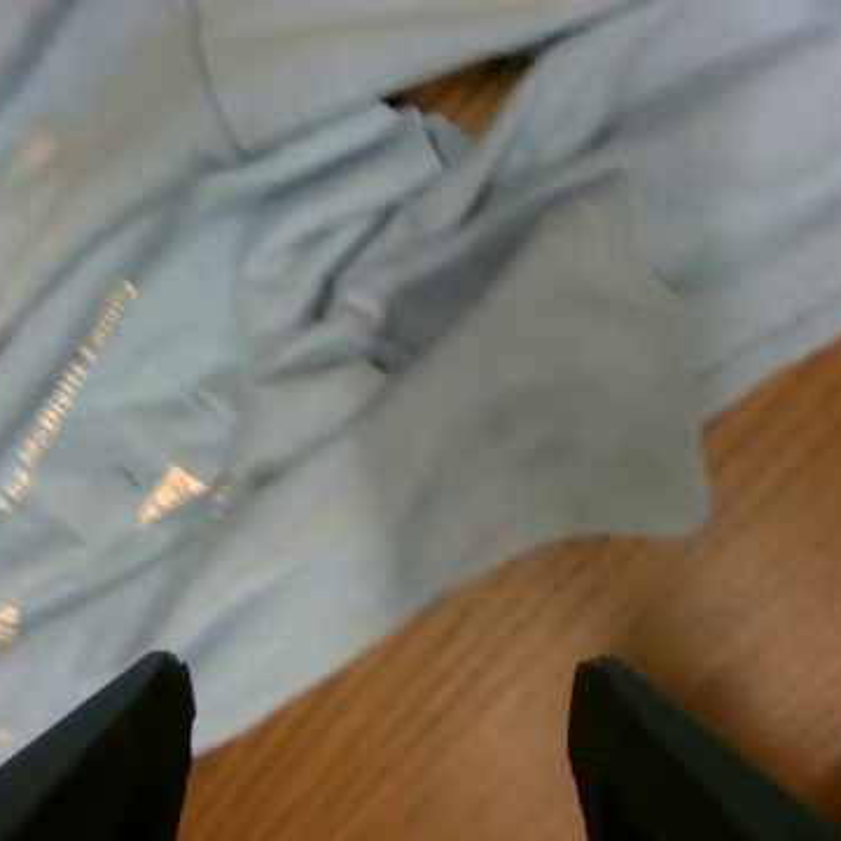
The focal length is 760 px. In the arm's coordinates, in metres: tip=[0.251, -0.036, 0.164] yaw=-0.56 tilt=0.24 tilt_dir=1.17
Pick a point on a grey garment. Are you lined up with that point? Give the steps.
Grey garment: pixel (190, 353)
Where the gripper would land: (400, 420)
Error right in the picture ~ -0.074 m
Error up in the picture ~ 0.023 m
Picture right, in the arm's axes = (cos(yaw), sin(yaw)) = (cos(-0.56), sin(-0.56)) = (0.847, -0.531)
Picture up, in the arm's axes = (-sin(yaw), cos(yaw)) = (0.531, 0.847)
Move = error right * picture right + error up * picture up = -0.074 * (0.847, -0.531) + 0.023 * (0.531, 0.847) = (-0.050, 0.059) m
New position = tip + move = (0.251, -0.036) + (-0.050, 0.059) = (0.201, 0.023) m
Length of the move = sqrt((-0.050)**2 + 0.059**2) = 0.077 m
Lined up (within 0.02 m)? 0.077 >= 0.02, so no
